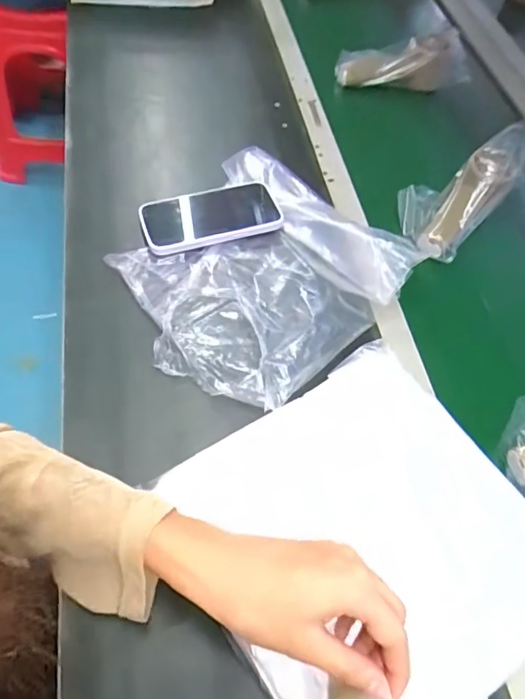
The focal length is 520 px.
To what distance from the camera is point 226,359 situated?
49.9cm

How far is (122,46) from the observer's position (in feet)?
2.42

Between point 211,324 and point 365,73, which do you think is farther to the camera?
point 365,73

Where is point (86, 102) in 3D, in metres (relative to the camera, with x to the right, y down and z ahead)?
(-0.231, -0.324, 0.684)

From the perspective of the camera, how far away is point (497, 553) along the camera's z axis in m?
0.41

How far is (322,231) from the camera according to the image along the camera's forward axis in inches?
22.00

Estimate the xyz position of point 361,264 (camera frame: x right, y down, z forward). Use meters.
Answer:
(0.102, -0.087, 0.534)

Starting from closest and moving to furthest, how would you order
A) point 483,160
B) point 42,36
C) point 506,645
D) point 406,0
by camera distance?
point 506,645 < point 483,160 < point 406,0 < point 42,36

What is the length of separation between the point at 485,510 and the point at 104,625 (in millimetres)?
307

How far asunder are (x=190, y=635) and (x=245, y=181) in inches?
18.17

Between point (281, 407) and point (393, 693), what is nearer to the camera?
point (393, 693)

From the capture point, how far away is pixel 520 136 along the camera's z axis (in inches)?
23.20

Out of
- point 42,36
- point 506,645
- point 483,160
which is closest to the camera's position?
point 506,645

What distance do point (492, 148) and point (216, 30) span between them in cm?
43.7

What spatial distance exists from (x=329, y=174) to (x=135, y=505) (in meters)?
0.48

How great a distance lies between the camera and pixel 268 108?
680 millimetres

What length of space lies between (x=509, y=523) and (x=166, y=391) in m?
0.31

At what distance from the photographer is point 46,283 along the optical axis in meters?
1.43

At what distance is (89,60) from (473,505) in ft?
2.45

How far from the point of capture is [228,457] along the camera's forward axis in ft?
1.45

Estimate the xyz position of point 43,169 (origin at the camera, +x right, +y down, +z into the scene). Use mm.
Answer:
(-658, -542, 1570)

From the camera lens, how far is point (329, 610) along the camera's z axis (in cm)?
28.2

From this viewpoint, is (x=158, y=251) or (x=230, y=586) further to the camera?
(x=158, y=251)
